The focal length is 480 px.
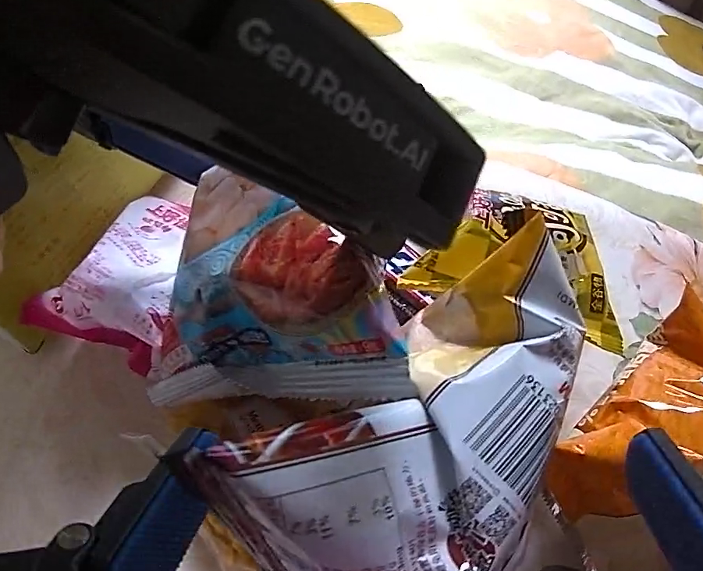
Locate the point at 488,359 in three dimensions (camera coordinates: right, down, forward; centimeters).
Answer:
(3.1, 1.7, 10.4)

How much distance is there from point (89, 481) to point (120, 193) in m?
0.139

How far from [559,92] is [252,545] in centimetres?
70.9

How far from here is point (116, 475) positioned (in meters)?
0.183

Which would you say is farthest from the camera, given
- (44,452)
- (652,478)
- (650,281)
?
(650,281)

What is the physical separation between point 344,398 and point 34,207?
158mm

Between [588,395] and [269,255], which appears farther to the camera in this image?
[588,395]

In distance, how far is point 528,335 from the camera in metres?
0.110

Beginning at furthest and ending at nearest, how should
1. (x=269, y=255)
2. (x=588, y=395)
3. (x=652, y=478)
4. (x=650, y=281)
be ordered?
(x=650, y=281) → (x=588, y=395) → (x=269, y=255) → (x=652, y=478)

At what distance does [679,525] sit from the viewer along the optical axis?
0.221 feet

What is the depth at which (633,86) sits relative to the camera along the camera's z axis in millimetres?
640

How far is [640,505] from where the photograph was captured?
0.085m

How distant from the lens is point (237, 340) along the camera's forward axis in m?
0.125

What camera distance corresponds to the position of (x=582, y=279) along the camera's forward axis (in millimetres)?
171

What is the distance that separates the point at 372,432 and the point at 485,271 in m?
0.051

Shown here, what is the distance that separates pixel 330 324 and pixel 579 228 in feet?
0.413

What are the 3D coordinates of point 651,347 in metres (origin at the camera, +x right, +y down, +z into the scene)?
(0.116, 0.024, 0.160)

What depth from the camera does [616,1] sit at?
78.8 cm

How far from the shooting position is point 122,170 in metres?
0.216

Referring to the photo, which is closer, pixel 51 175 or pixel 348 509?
pixel 348 509

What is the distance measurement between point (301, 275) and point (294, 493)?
0.172 ft

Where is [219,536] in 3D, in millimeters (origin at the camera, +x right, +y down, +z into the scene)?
(-54, 95, 162)

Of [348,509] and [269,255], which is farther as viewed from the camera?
[269,255]
